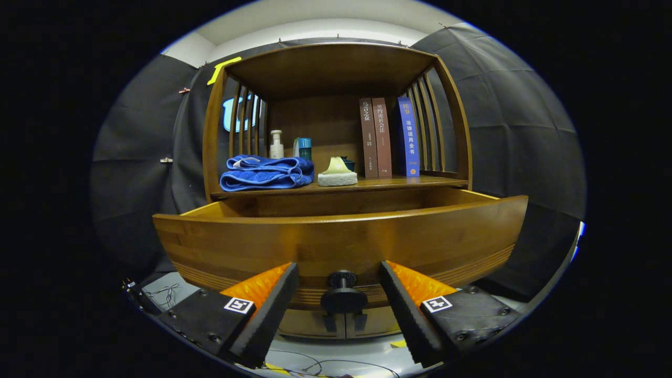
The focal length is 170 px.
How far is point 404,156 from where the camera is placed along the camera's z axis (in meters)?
0.442

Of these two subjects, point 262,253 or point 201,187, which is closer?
point 262,253

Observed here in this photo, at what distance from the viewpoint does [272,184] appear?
0.982 ft

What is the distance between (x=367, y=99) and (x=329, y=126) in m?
0.207

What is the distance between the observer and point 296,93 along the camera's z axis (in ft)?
1.676

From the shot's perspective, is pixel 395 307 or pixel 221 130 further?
pixel 221 130

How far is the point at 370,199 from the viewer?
433 mm

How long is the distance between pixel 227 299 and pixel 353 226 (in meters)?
0.115

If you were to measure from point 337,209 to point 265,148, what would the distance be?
1.242ft

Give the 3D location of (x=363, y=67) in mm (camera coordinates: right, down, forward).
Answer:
(65, -418, 353)

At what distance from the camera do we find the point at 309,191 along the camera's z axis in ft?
0.918

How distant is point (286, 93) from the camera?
1.646ft

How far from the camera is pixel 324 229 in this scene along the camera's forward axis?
143mm

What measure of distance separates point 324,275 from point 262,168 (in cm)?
24.5

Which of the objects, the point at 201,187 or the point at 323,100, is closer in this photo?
the point at 323,100

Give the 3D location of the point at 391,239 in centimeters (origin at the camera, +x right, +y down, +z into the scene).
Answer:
(4.6, 4.5, 14.6)

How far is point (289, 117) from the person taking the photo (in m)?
0.576

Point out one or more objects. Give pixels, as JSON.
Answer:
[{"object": "knob", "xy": [343, 294]}]
